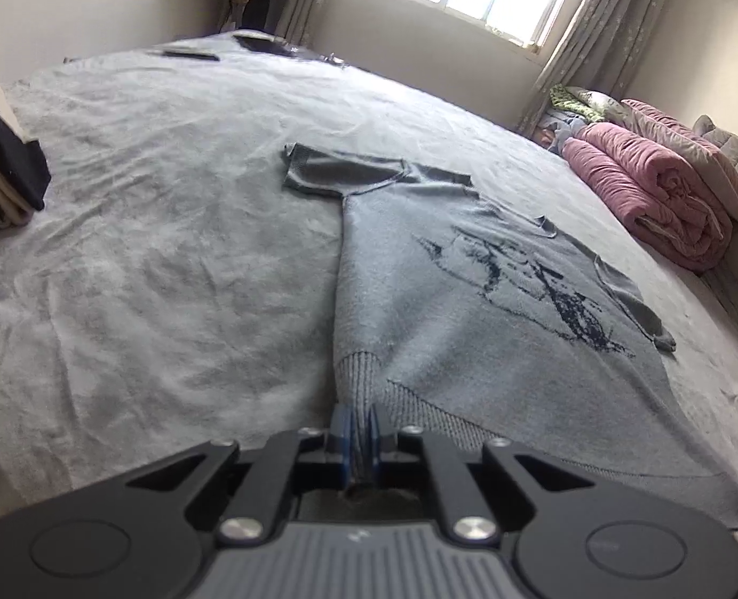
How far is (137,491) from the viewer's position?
6.4 centimetres

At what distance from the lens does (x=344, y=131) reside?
635mm

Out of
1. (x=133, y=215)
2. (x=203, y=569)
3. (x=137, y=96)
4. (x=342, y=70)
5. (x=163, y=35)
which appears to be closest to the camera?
(x=203, y=569)

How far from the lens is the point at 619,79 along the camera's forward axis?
2.023 metres

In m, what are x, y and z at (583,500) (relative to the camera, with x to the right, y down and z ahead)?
(0.044, 0.040, 0.064)

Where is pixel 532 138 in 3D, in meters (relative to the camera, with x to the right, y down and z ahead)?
(1.025, -1.013, 2.206)

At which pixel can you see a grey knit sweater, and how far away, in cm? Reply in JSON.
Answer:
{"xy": [476, 285], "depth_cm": 38.0}

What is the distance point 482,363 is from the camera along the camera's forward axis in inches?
11.42

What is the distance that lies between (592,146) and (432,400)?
5.060 ft

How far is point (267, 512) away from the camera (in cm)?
6.5

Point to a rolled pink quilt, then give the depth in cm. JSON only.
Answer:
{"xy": [657, 194], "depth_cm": 99.1}

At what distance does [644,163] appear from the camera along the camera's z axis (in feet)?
3.222

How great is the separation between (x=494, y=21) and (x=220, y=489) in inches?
118.32

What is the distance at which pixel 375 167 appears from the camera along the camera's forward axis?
1.593 feet

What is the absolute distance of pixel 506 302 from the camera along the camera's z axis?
0.376 meters

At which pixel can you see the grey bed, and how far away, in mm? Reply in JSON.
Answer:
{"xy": [161, 242], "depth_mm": 277}

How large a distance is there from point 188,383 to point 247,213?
19.2 centimetres

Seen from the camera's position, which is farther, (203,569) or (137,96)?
(137,96)

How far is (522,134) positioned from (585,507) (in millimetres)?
2645

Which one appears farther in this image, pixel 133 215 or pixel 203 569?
pixel 133 215
